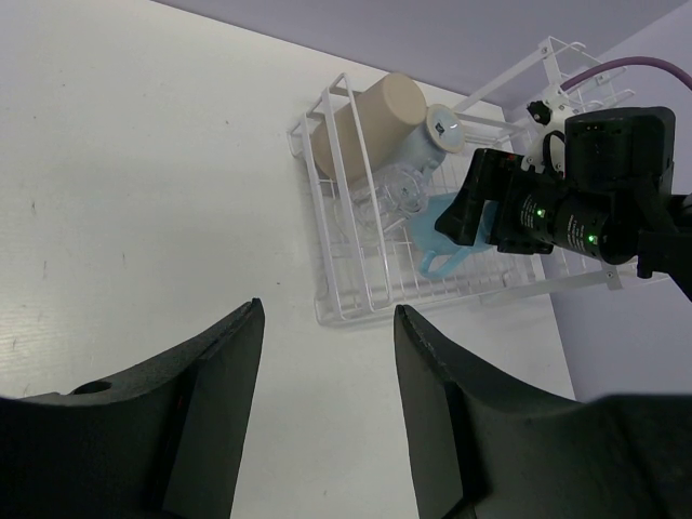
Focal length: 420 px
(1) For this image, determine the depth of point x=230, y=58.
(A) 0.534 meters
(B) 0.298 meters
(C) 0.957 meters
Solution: (A)
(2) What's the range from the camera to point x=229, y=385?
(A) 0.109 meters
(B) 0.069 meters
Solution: (A)
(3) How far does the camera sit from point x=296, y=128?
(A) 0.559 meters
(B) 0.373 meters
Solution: (A)
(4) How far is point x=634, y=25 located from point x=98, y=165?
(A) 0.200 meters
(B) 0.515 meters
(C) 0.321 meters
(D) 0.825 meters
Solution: (D)
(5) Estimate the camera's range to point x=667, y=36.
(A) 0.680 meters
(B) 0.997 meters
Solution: (A)
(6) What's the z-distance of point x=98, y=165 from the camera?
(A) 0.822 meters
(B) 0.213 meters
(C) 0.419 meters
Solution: (C)
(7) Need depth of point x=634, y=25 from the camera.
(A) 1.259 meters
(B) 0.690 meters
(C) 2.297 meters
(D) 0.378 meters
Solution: (B)
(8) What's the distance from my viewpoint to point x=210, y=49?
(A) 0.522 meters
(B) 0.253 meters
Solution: (A)
